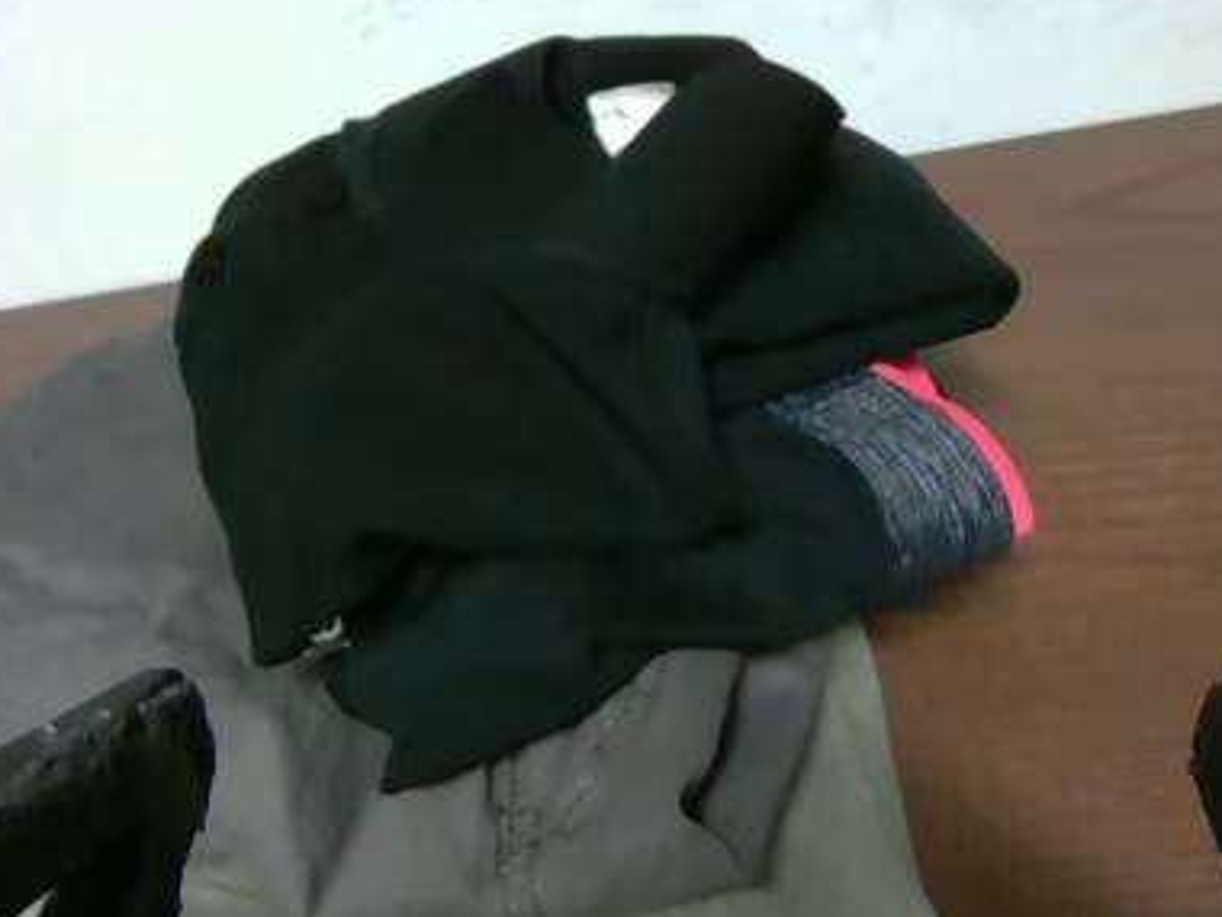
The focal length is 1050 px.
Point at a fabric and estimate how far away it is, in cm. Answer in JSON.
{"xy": [503, 320], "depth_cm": 25.2}
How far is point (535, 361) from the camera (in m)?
0.25
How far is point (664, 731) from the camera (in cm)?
22.1
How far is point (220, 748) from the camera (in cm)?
23.9
